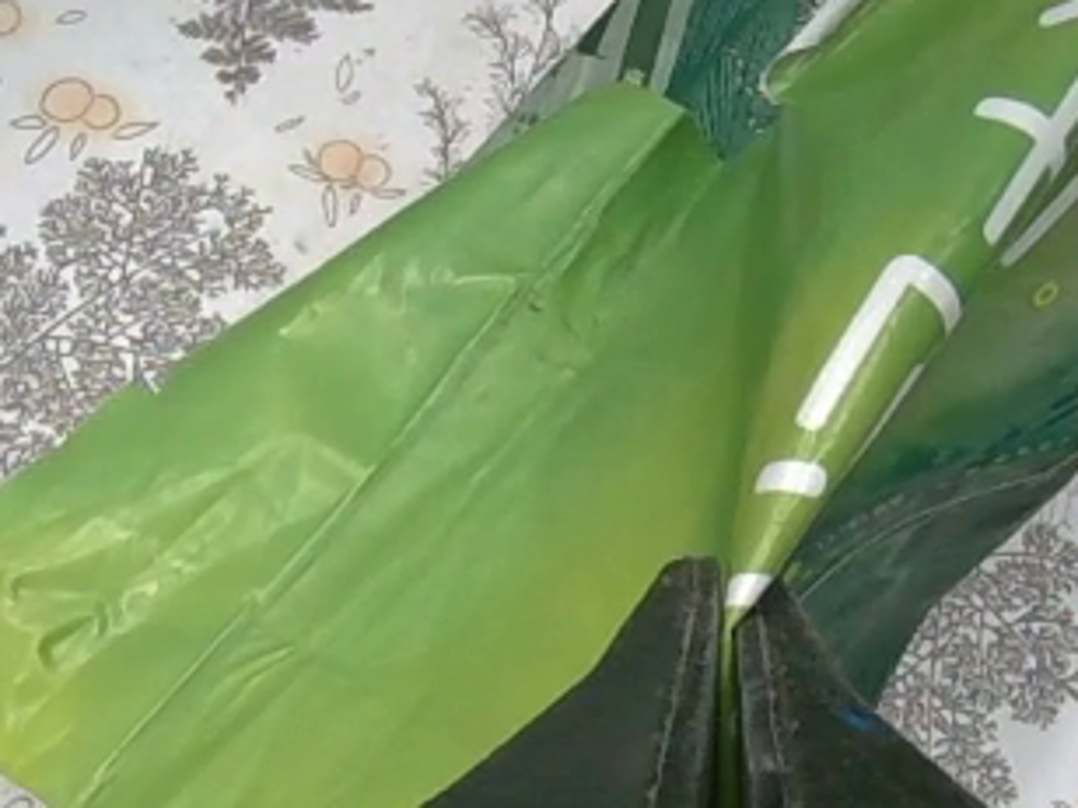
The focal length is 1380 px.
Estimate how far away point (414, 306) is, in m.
0.181
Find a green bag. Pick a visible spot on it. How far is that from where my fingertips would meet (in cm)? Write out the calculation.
Where the fingertips would meet: pixel (729, 602), depth: about 14.9 cm
Green bag: pixel (813, 274), depth: about 14.3 cm
Forward = object depth - fingertip depth = 14.3 - 14.9 = -0.6 cm
Right of the fingertips: about 0.9 cm
Down from the fingertips: about -3.5 cm
Distance = sqrt(forward^2 + right^2 + down^2) = sqrt((-0.6)^2 + 0.9^2 + (-3.5)^2) = 3.7 cm
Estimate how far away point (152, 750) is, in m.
0.155
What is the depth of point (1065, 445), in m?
0.225
